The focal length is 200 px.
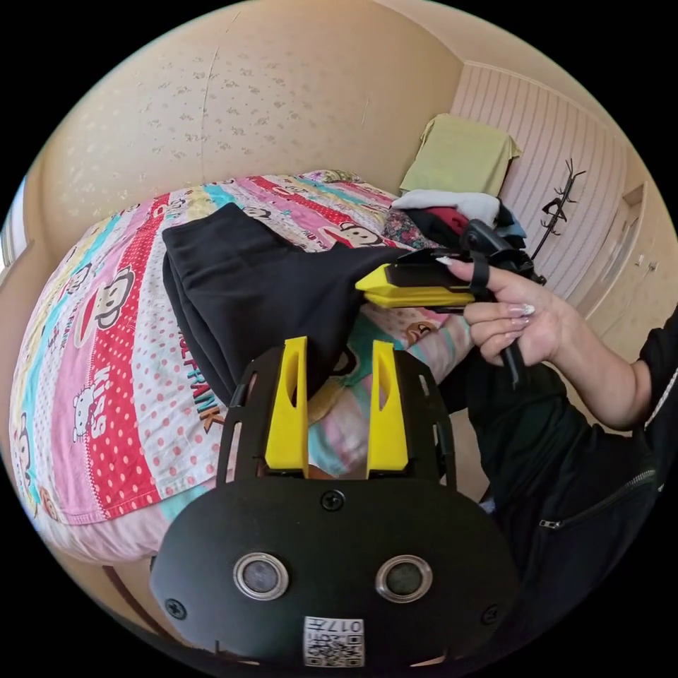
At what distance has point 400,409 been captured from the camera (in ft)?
0.262

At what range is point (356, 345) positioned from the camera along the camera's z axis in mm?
240

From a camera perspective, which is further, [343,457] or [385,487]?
[343,457]

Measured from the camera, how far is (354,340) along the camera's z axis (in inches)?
9.59

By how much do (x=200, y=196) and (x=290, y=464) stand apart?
111.2 cm

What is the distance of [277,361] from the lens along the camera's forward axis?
0.102 metres

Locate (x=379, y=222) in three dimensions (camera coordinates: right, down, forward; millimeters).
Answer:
(140, -452, 639)

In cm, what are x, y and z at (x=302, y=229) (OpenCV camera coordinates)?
(-10.8, -33.0, 50.1)

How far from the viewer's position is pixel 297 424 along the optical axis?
0.074 m

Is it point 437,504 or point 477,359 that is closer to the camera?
point 437,504

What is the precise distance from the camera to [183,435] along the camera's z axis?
13.7 cm

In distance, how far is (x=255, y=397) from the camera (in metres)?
0.082

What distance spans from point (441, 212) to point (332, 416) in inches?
24.49

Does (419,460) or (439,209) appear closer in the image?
(419,460)

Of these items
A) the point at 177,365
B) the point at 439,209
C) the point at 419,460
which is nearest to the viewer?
the point at 419,460

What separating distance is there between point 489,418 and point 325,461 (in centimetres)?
34.5

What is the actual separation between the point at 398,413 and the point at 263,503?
2.35 inches

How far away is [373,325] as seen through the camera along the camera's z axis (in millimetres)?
263

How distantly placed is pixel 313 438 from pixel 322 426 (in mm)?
15

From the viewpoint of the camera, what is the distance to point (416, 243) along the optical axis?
0.538 m

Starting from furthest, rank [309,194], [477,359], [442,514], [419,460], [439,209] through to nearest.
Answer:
[309,194] → [439,209] → [477,359] → [419,460] → [442,514]

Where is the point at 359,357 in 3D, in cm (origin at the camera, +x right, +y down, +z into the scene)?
(2.1, 1.2, 23.1)

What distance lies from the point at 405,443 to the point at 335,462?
0.495 feet
